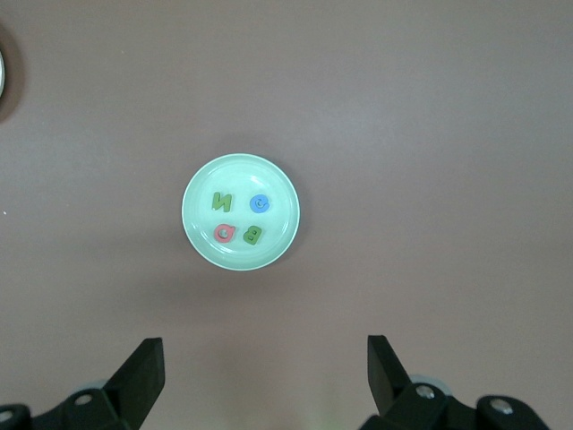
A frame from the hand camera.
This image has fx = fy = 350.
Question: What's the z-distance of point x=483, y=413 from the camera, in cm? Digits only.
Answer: 9.4

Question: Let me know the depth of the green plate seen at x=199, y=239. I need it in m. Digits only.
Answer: 0.599

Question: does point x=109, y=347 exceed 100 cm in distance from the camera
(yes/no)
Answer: no

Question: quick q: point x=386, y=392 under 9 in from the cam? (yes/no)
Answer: yes

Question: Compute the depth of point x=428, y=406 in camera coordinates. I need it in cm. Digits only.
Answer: 9.7

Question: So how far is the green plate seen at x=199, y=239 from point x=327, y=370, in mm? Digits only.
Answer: 340

